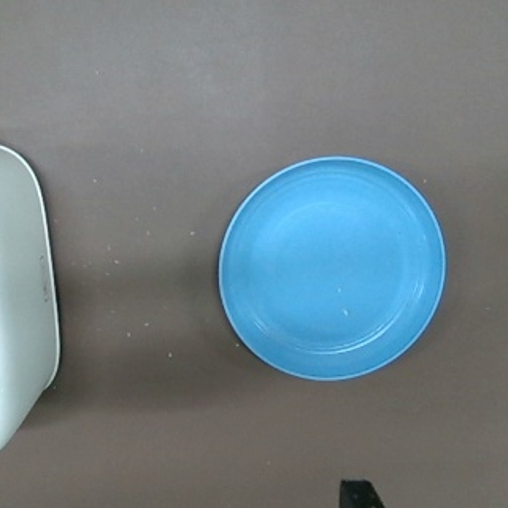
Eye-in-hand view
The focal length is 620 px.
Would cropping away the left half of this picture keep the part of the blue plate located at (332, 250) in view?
Yes

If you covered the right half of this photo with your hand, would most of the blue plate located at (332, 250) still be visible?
No

